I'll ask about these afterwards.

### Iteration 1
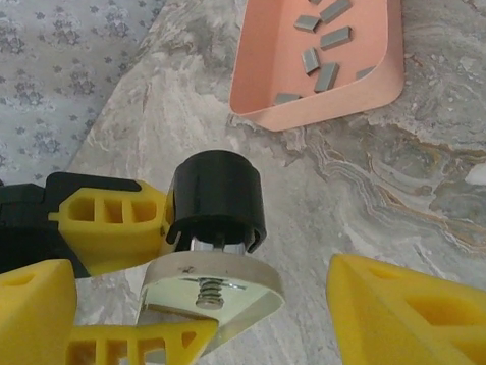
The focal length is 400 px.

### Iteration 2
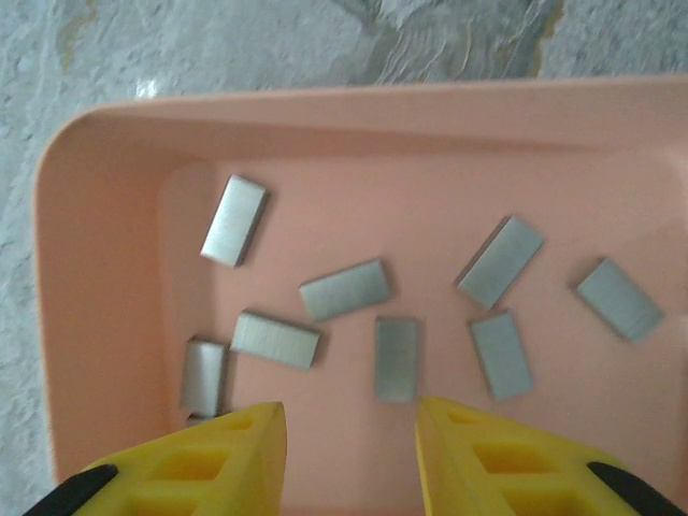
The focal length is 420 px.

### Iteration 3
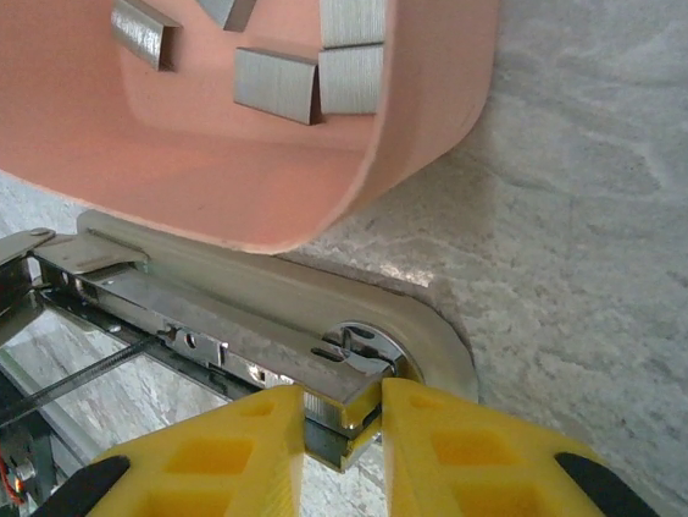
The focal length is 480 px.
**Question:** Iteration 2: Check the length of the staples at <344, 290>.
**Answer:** 2.6 centimeters

